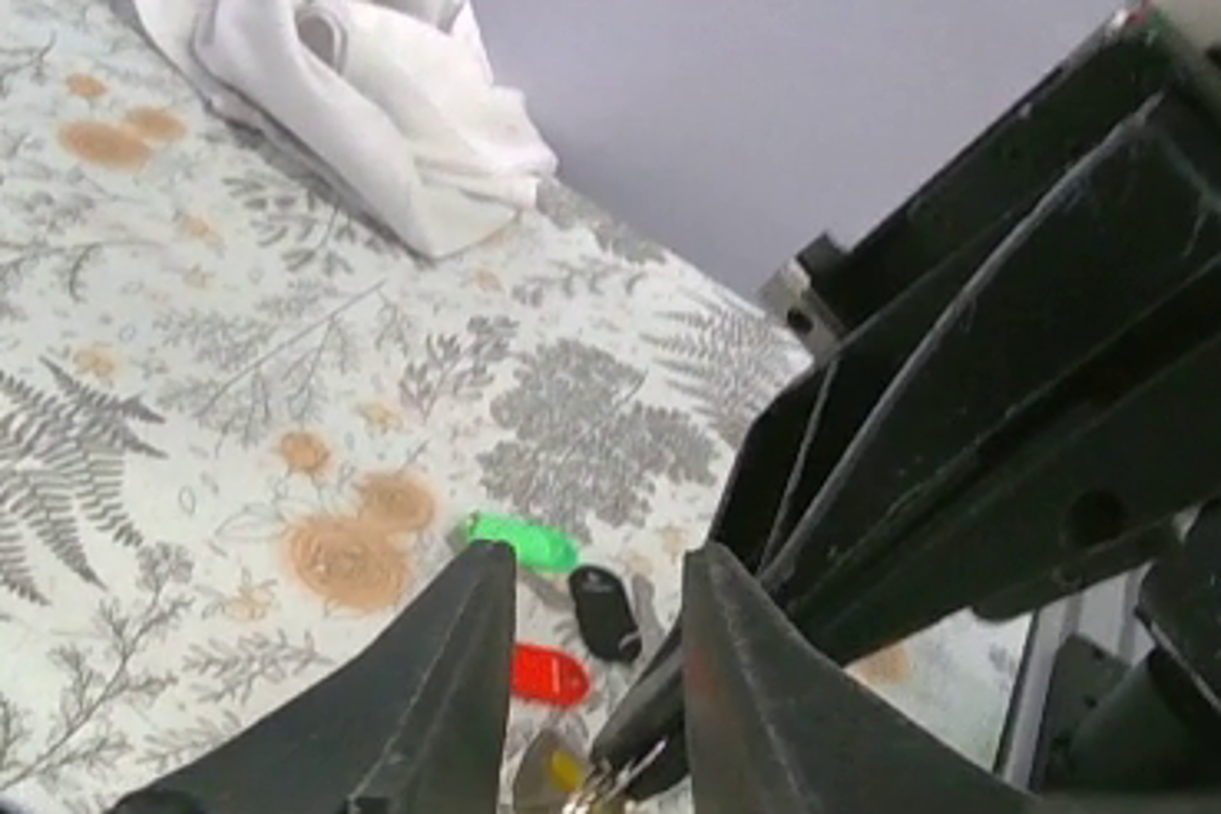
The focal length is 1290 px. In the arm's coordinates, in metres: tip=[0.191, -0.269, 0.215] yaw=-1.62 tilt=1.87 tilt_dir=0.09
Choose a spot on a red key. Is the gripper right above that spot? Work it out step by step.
Red key: pixel (544, 676)
Going straight down, the gripper lands: below the picture
Gap right in the picture ≈ 0.068 m
Gap up in the picture ≈ 0.201 m
Picture right, in the arm's axes = (cos(yaw), sin(yaw)) = (cos(-1.62), sin(-1.62)) = (-0.049, -0.999)
Picture up, in the arm's axes = (-sin(yaw), cos(yaw)) = (0.999, -0.049)
Move = gap right * picture right + gap up * picture up = 0.068 * (-0.049, -0.999) + 0.201 * (0.999, -0.049) = (0.197, -0.078) m
New position = tip + move = (0.191, -0.269) + (0.197, -0.078) = (0.388, -0.347) m
Length of the move = sqrt(0.197^2 + (-0.078)^2) = 0.212 m
Lined up (within 0.02 m)? 0.212 >= 0.02, so no
